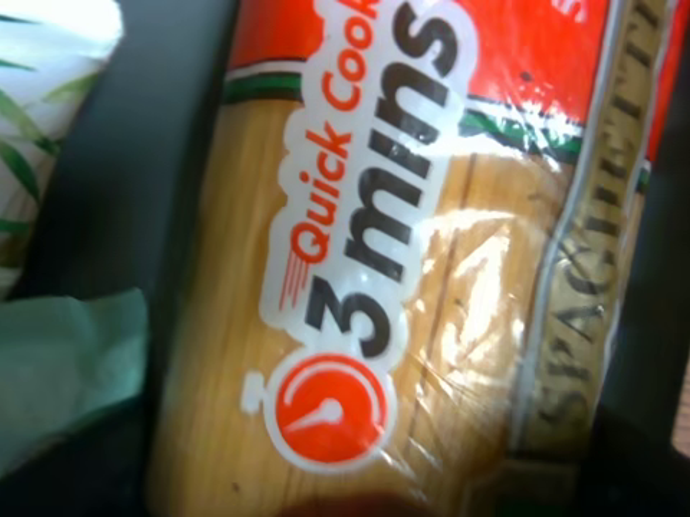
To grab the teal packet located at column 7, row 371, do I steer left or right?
left
